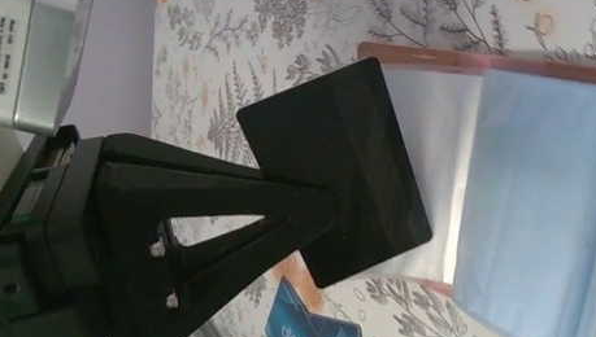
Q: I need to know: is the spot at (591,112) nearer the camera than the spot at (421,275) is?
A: yes
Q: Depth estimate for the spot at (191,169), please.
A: approximately 205 millimeters
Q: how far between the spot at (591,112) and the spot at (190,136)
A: approximately 436 millimeters
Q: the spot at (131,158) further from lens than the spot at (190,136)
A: no
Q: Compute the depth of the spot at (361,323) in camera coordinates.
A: approximately 306 millimeters
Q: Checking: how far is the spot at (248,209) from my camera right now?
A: approximately 199 millimeters
